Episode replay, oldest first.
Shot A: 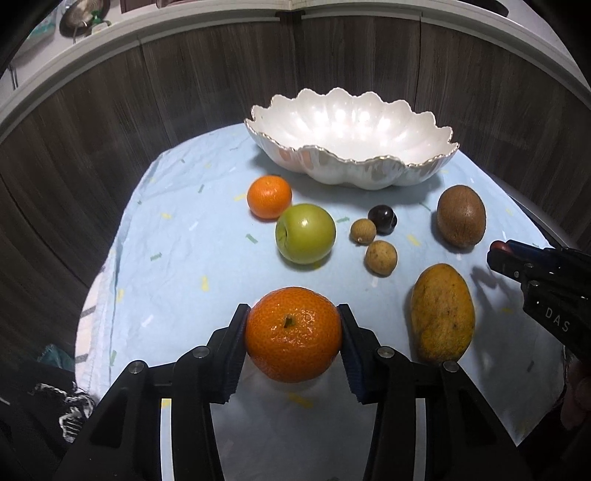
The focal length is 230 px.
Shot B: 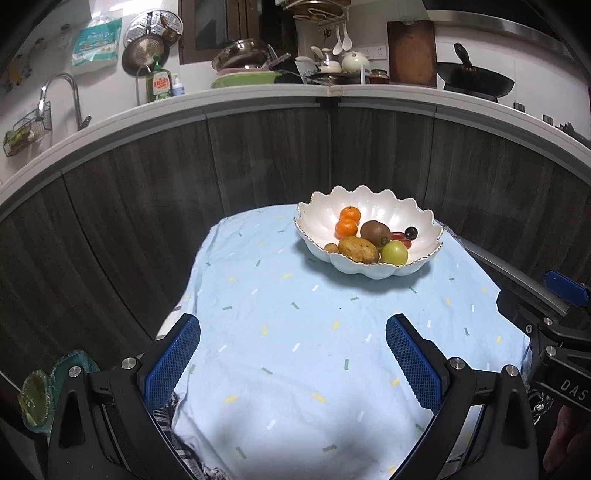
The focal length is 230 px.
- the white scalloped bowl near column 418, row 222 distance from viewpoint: 0.42 metres.
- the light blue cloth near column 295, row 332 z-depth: 0.29 metres.
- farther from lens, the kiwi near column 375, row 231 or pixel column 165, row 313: Pixel column 165, row 313.
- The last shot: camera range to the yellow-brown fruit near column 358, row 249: 0.37 metres.
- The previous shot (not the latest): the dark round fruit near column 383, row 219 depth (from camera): 0.19 metres.
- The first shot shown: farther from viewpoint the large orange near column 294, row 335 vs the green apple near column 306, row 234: The green apple.
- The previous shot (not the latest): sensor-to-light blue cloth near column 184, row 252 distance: 0.20 metres.
